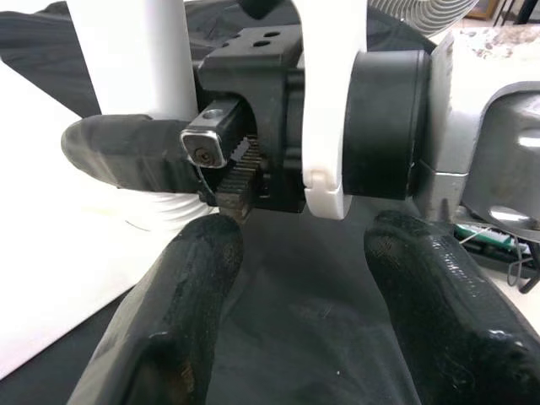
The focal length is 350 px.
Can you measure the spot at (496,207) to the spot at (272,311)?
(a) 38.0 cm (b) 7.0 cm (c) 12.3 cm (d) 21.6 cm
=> c
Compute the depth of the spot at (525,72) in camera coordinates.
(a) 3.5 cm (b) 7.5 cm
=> b
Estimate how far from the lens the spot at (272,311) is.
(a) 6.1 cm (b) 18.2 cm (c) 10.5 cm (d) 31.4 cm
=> b
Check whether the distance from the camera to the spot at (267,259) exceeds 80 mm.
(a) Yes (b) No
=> a
